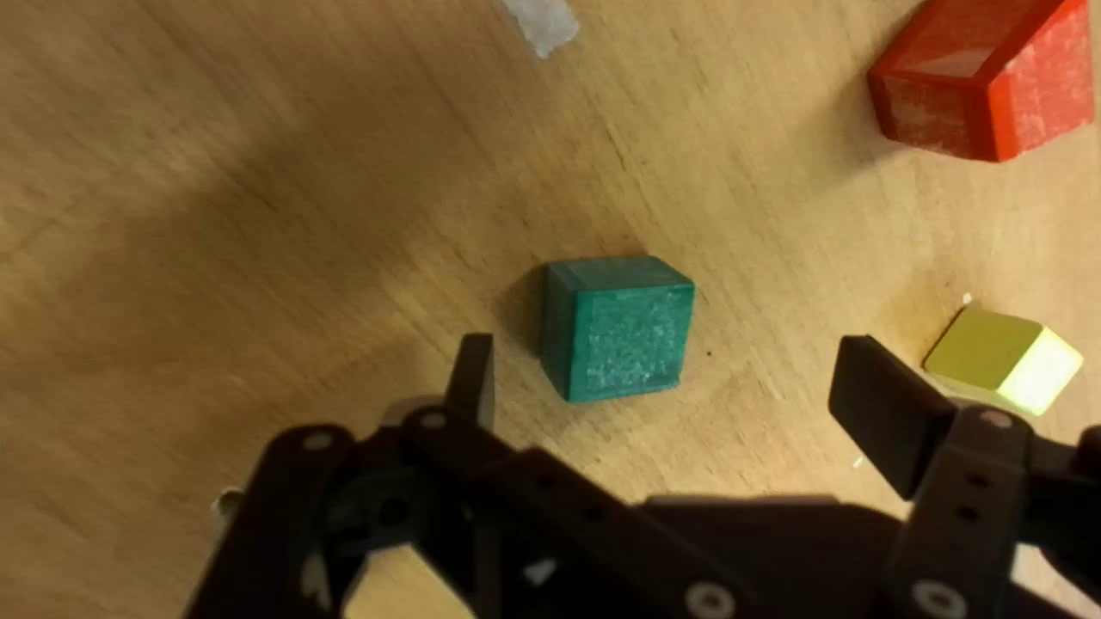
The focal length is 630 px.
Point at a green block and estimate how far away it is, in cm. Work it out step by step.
Pixel: (635, 340)
Edges: (540, 332), (690, 326)
Apparent size = √((690 - 540)² + (332 - 326)²) = 150 px
Physical size ≈ 4.1 cm
Depth = focal length × physical size / apparent size = 630 × 4.1 / 150 = 17.2 cm
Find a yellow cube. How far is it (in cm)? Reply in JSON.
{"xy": [999, 356], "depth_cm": 21.8}
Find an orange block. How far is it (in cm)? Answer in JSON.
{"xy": [972, 95], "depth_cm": 16.0}
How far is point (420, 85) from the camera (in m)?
0.149
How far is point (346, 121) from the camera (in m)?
0.146
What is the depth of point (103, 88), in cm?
13.0
